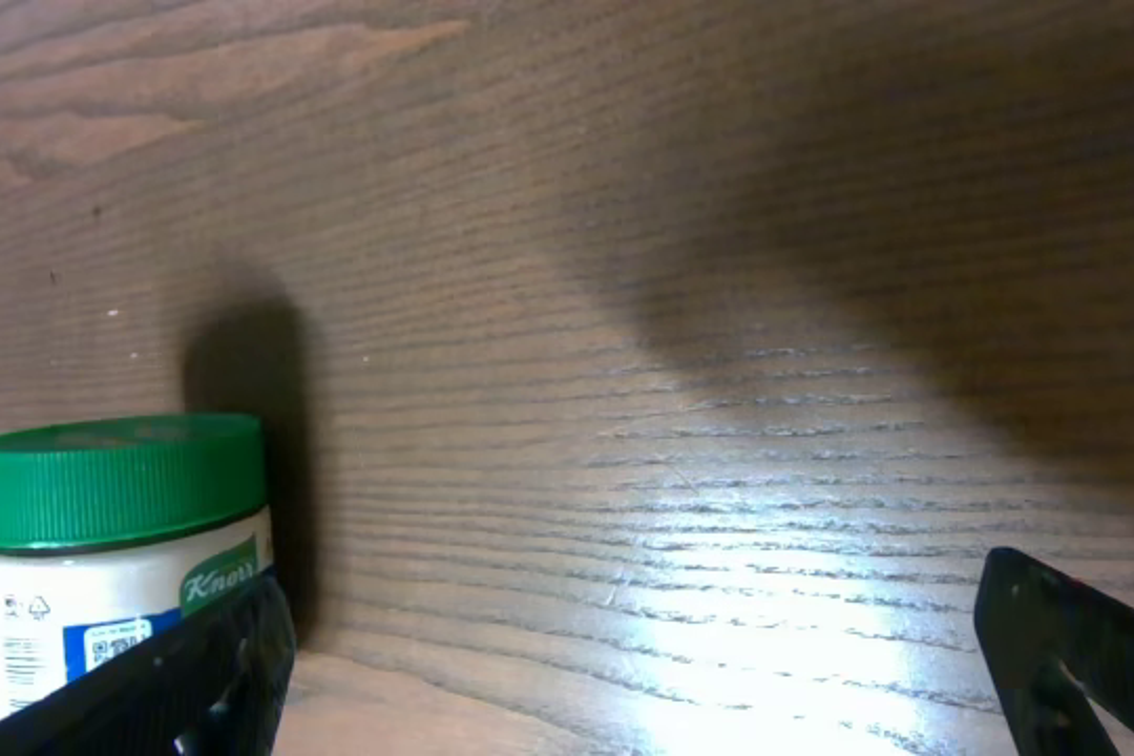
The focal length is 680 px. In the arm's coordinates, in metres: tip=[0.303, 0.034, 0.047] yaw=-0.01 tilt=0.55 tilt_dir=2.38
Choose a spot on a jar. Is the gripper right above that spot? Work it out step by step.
Jar: pixel (120, 521)
Going straight down, the gripper lands at: (729, 517)
Offset right in the image ≈ -0.136 m
Offset up in the image ≈ -0.006 m
Image right, in the arm's axes = (cos(yaw), sin(yaw)) = (cos(-0.01), sin(-0.01)) = (1.000, -0.010)
Image up, in the arm's axes = (-sin(yaw), cos(yaw)) = (0.010, 1.000)
Move = offset right · image right + offset up · image up = -0.136 · (1.000, -0.010) + (-0.006) · (0.010, 1.000) = (-0.136, -0.005) m
New position = tip + move = (0.303, 0.034) + (-0.136, -0.005) = (0.167, 0.029) m
Length of the move = √((-0.136)² + (-0.005)²) = 0.136 m
Lined up (within 0.02 m)? 0.136 ≥ 0.02, so no
